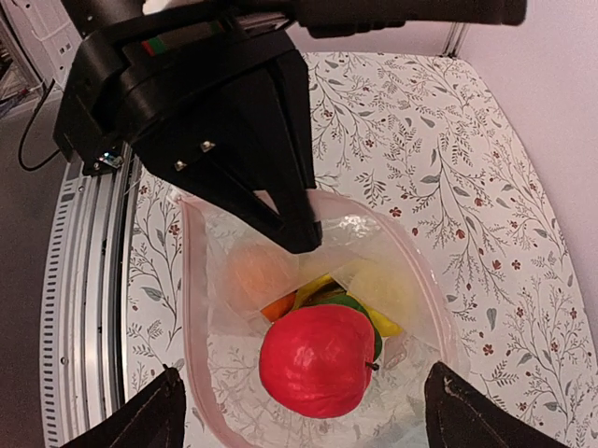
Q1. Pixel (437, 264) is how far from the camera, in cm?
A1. Approximately 40.7 centimetres.

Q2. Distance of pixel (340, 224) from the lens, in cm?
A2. Approximately 12.9 centimetres.

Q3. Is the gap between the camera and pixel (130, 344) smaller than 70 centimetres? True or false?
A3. True.

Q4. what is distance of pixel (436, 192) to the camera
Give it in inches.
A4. Approximately 18.0 inches.

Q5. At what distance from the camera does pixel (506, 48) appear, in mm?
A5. Approximately 497 millimetres.

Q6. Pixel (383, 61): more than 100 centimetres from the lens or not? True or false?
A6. False.

